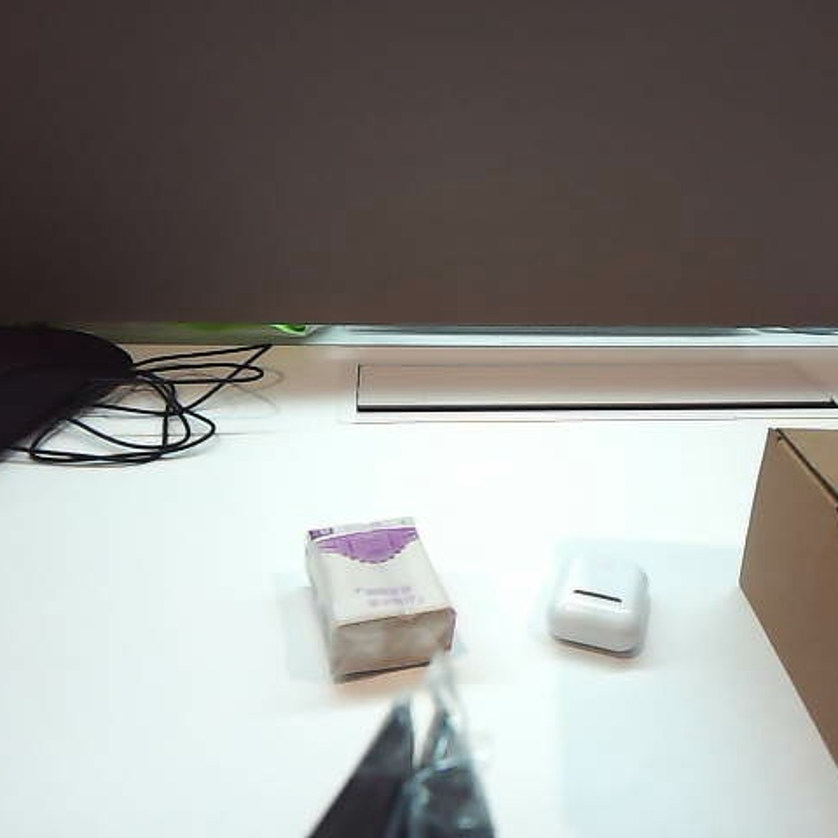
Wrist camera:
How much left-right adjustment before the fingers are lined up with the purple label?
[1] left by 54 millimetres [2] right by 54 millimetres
[1] left by 54 millimetres

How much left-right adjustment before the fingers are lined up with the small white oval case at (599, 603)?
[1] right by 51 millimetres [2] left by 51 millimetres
[1] right by 51 millimetres

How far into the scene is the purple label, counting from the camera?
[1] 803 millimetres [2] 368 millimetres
[2] 368 millimetres

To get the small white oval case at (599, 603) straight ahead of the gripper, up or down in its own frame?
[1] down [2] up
[1] down

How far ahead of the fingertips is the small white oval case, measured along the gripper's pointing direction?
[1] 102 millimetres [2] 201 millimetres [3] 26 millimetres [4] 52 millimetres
[2] 201 millimetres

